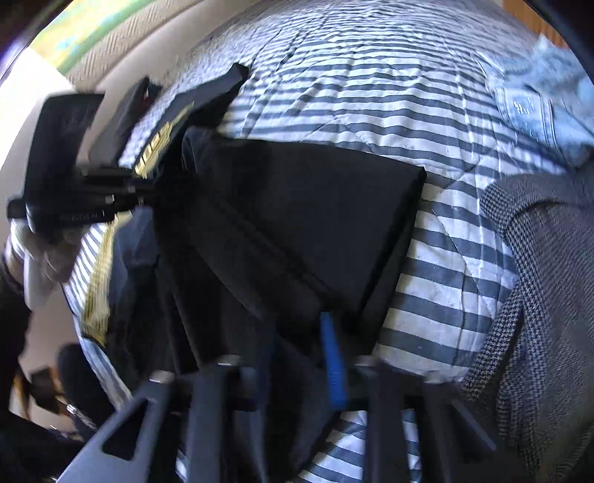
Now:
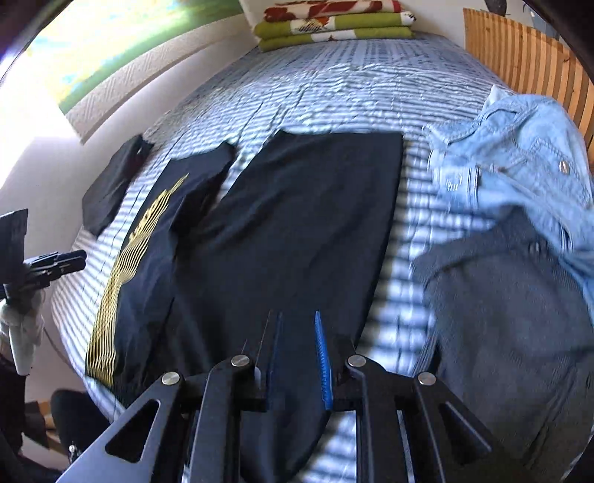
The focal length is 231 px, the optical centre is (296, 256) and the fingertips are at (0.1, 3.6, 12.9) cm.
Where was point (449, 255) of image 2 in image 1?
[532, 191]
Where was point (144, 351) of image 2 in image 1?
[129, 305]
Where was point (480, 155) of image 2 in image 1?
[544, 89]
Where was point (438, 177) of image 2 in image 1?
[504, 98]
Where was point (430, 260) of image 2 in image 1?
[509, 191]
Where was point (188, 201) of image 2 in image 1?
[192, 128]
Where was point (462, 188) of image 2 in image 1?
[535, 114]
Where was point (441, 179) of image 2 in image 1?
[508, 100]
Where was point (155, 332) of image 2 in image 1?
[142, 287]
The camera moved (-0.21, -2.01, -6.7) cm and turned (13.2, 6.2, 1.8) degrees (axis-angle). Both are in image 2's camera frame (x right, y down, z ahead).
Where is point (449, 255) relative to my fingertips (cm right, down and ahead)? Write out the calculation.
Same point in image 1: (532, 191)
Lens distortion: too large to triangulate
Depth ≈ 17.1 cm
Right of the camera ≈ 13.5 cm
Down from the camera ≈ -0.1 cm
From the fingertips = (right, down, depth) − fingertips = (13.5, -0.1, 17.1) − (0.1, 3.6, 12.9) = (13.4, -3.7, 4.2) cm
Between the fingers? no
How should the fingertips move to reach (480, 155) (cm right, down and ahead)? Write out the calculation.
Same point in image 1: (544, 89)
Lens distortion: too large to triangulate
Depth ≈ 18.1 cm
Right of the camera ≈ 21.0 cm
Down from the camera ≈ -11.6 cm
From the fingertips = (right, down, depth) − fingertips = (21.0, -11.6, 18.1) − (0.1, 3.6, 12.9) = (20.9, -15.2, 5.2) cm
Between the fingers? no
